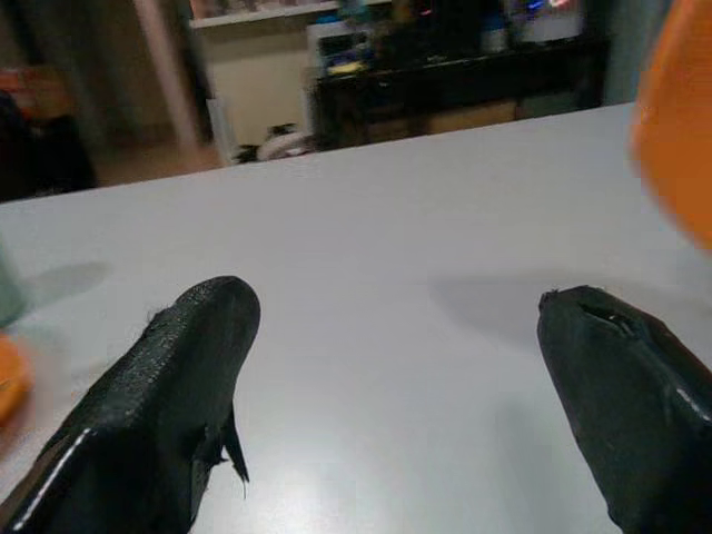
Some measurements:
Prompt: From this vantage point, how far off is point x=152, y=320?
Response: 7.6 cm

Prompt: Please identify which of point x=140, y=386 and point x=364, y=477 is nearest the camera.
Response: Point x=140, y=386

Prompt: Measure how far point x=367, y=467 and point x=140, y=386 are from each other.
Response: 17.1 cm

